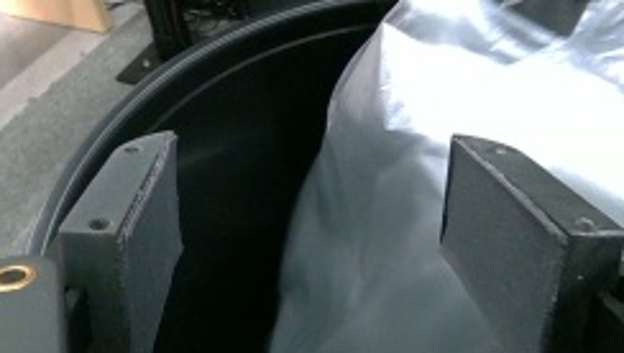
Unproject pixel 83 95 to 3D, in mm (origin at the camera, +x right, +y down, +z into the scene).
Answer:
(-743, -261, 1731)

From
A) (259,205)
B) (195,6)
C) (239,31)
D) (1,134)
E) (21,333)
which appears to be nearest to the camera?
(21,333)

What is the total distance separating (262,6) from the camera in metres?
1.702

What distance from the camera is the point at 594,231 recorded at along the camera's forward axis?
0.070 m

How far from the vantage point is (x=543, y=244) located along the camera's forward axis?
2.92 inches

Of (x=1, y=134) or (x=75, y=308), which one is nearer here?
(x=75, y=308)

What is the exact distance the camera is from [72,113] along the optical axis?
1675mm

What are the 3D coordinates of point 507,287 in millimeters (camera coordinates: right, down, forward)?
(28, 16, 84)

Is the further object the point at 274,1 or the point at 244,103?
the point at 274,1

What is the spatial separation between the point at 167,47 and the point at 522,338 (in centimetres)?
176.3

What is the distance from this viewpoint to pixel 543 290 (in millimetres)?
75

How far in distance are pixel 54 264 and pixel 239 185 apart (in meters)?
0.189

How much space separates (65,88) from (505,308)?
6.277 feet

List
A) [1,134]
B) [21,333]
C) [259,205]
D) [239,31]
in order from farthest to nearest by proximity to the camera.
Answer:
[1,134] > [259,205] > [239,31] > [21,333]

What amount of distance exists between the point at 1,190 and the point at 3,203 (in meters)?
0.057

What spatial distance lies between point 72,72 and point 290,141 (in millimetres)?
1791

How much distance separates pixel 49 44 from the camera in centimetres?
196.0

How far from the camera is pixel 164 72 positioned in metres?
0.216

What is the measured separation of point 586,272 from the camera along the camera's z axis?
2.82 inches

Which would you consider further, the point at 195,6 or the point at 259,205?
the point at 195,6

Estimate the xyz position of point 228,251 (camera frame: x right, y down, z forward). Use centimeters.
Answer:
(-4.0, 3.6, 26.7)

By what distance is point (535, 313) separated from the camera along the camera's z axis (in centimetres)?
7.7
